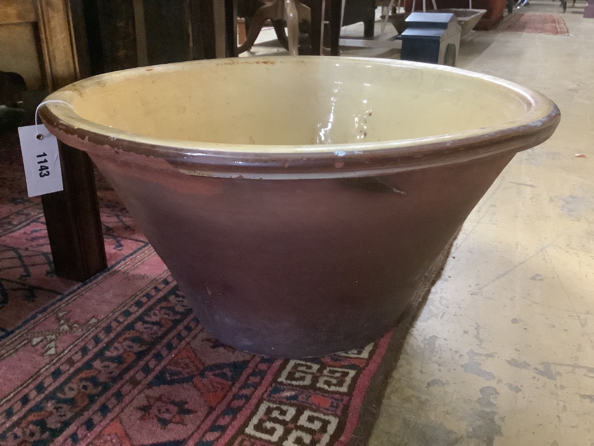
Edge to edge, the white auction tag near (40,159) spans 1.5 inches.
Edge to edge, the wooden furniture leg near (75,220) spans 2.6 inches.
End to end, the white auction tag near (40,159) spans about 2.8 inches.
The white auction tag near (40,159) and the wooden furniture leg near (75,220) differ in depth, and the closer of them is the white auction tag.
